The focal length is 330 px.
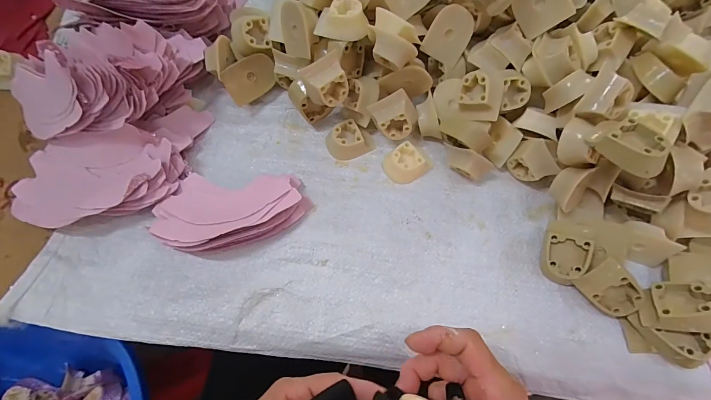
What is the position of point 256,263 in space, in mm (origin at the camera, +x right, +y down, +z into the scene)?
(-95, 61, 319)

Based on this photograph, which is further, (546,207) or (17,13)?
(17,13)

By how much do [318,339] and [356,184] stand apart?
6.10 inches

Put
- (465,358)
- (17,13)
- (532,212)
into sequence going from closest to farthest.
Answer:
1. (465,358)
2. (532,212)
3. (17,13)

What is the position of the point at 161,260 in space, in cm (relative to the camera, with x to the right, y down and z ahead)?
(-18.6, 5.8, 31.8)

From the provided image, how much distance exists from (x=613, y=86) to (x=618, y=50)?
0.239 ft

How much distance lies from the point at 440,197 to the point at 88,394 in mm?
513

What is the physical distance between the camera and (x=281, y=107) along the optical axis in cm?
37.9

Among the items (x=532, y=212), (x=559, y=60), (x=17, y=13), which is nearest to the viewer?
(x=559, y=60)

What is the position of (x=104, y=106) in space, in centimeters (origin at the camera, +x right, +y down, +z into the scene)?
(-22.3, -8.3, 29.5)

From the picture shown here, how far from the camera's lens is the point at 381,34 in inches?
11.53

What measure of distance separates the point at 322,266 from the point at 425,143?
17.3cm

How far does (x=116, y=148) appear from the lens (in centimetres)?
32.2

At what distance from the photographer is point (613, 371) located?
0.29m

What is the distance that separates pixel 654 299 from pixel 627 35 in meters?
0.24

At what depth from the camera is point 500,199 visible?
0.34 metres

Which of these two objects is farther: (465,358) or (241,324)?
(241,324)

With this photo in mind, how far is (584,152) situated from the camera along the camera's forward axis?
282 mm

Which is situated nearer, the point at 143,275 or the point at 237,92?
the point at 143,275

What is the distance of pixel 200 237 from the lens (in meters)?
0.29

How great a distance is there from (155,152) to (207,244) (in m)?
0.12

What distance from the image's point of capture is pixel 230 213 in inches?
12.14

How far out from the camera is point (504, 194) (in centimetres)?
34.6
